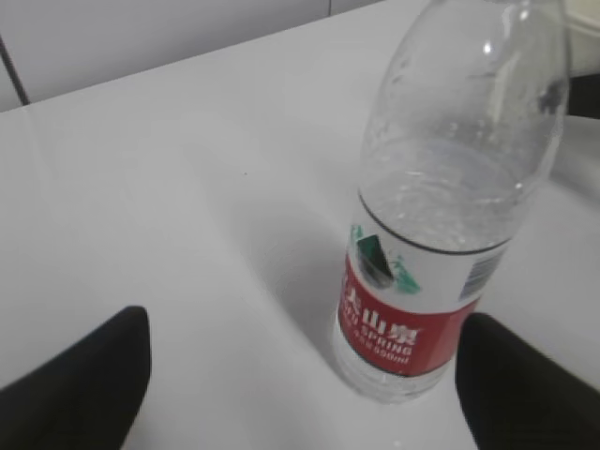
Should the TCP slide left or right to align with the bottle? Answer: right
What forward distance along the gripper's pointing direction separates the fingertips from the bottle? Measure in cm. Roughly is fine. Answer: 5
